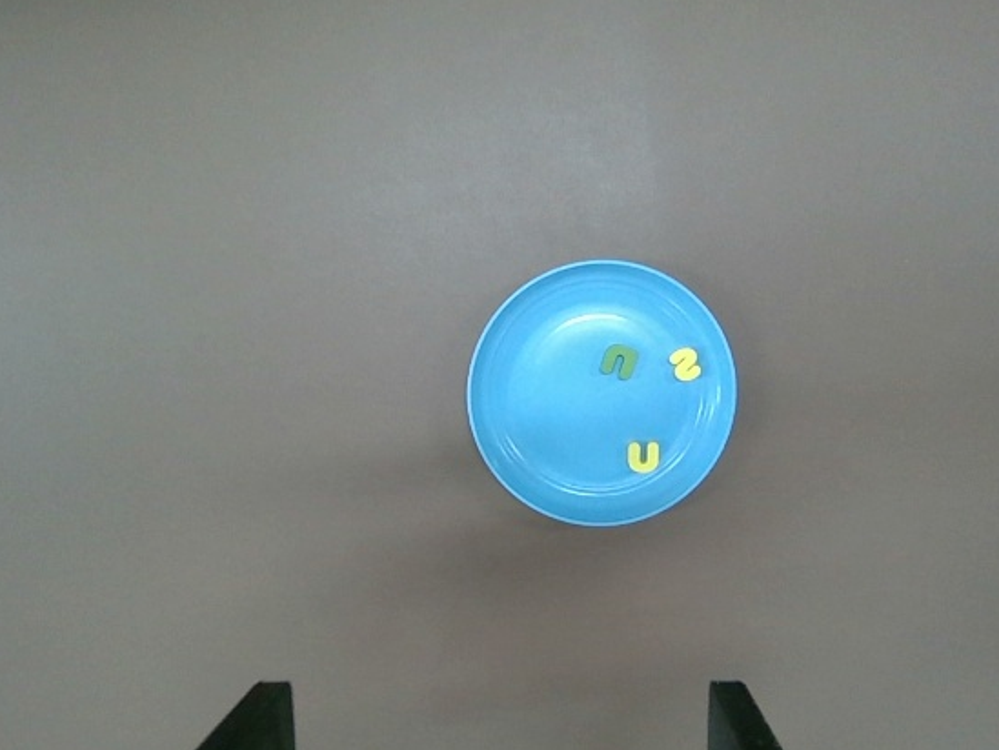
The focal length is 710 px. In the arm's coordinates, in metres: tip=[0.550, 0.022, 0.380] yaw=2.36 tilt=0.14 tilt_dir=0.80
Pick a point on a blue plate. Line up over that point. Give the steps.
Blue plate: pixel (601, 372)
Where the gripper would land: (533, 400)
Offset right in the image ≈ 0.052 m
Offset up in the image ≈ 0.020 m
Image right, in the arm's axes = (cos(yaw), sin(yaw)) = (cos(2.36), sin(2.36)) = (-0.710, 0.704)
Image up, in the arm's axes = (-sin(yaw), cos(yaw)) = (-0.704, -0.710)
Move = offset right × image right + offset up × image up = 0.052 × (-0.710, 0.704) + 0.020 × (-0.704, -0.710) = (-0.051, 0.022) m
Goal = tip + move = (0.550, 0.022) + (-0.051, 0.022) = (0.499, 0.044) m
Length of the move = √((-0.051)² + 0.022²) = 0.056 m
Lined up before moving (within 0.02 m)? 0.056 ≥ 0.02, so no
